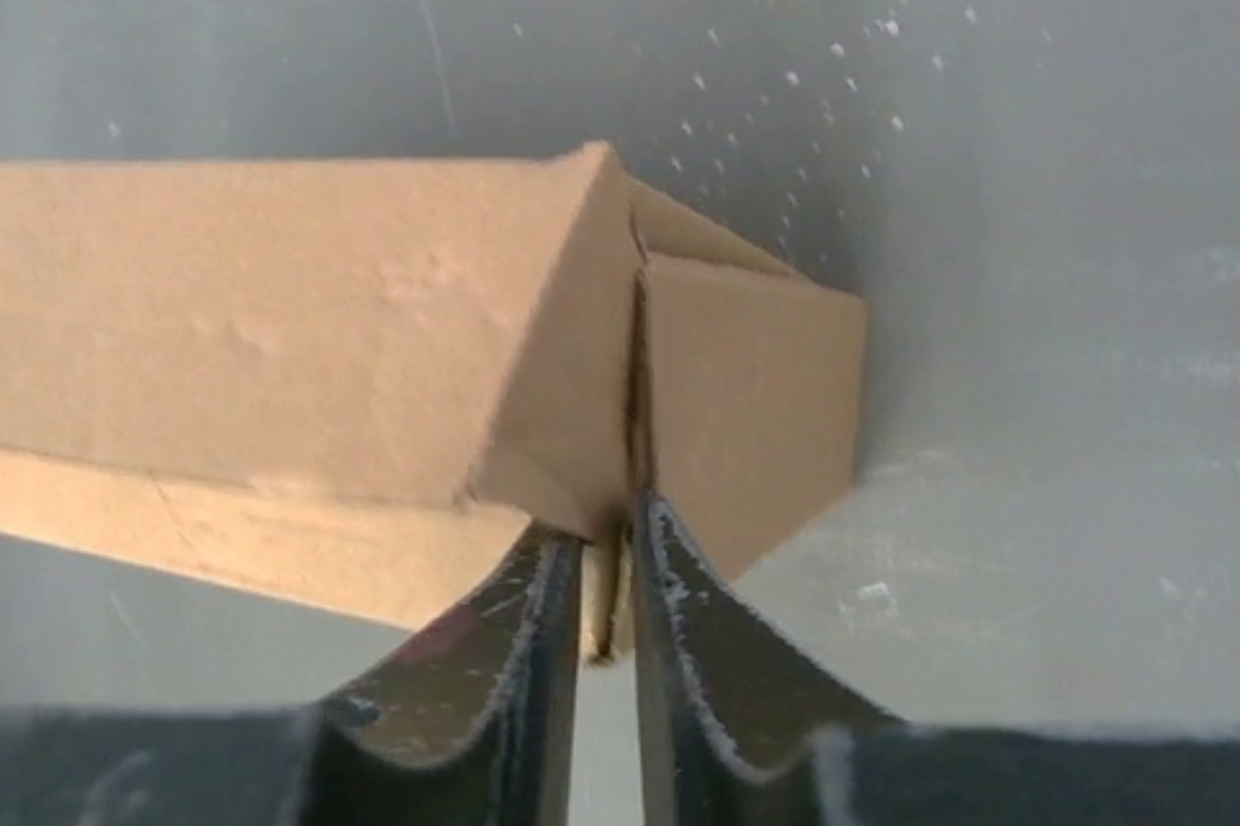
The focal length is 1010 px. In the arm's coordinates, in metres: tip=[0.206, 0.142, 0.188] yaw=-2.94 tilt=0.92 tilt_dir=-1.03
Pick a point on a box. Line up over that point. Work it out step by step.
Box: at (196, 333)
Where the gripper would land: (714, 480)
Error right in the image ≈ -0.058 m
Error up in the image ≈ 0.027 m
Image right, in the arm's axes = (cos(yaw), sin(yaw)) = (cos(-2.94), sin(-2.94)) = (-0.980, -0.200)
Image up, in the arm's axes = (-sin(yaw), cos(yaw)) = (0.200, -0.980)
Move = error right × image right + error up × image up = -0.058 × (-0.980, -0.200) + 0.027 × (0.200, -0.980) = (0.062, -0.015) m
Goal = tip + move = (0.206, 0.142) + (0.062, -0.015) = (0.268, 0.127) m
Distance to move = √(0.062² + (-0.015)²) = 0.064 m
Lined up already (within 0.02 m)? 0.064 ≥ 0.02, so no
